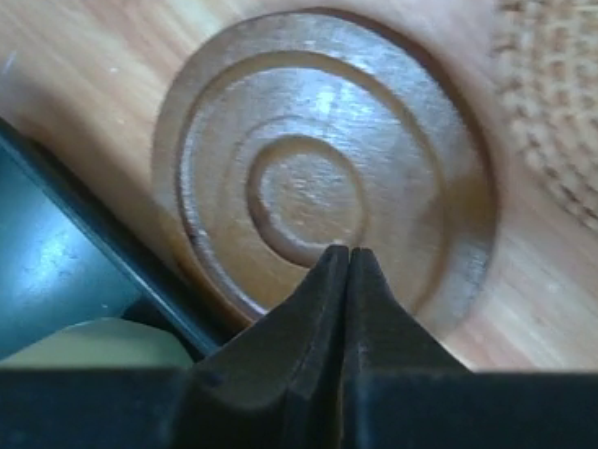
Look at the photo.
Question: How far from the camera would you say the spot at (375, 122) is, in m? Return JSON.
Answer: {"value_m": 0.173}

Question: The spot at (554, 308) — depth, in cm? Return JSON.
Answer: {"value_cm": 16.8}

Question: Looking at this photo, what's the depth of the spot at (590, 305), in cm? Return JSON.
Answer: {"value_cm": 16.3}

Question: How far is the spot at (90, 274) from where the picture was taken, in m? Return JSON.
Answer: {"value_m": 0.254}

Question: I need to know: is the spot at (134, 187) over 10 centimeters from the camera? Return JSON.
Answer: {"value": true}

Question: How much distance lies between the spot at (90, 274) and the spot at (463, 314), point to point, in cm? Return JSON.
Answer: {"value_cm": 14.6}

